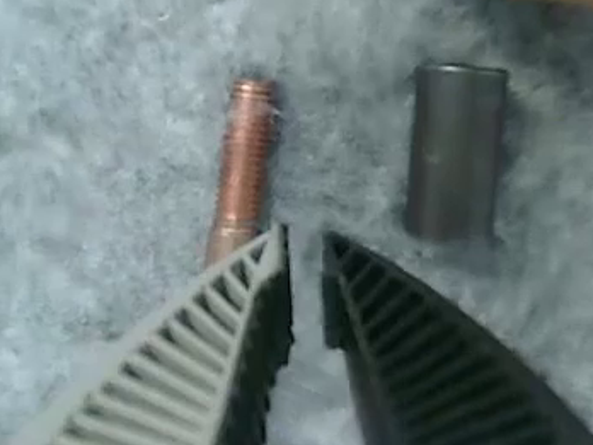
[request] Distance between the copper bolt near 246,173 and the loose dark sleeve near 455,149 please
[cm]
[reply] Approximately 4.1 cm
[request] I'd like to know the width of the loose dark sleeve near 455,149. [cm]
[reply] Approximately 1.9 cm
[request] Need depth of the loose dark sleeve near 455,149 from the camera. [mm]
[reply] Approximately 149 mm
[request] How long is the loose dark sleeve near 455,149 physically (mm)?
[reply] Approximately 34 mm
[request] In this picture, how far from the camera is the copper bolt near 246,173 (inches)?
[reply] Approximately 5.9 in
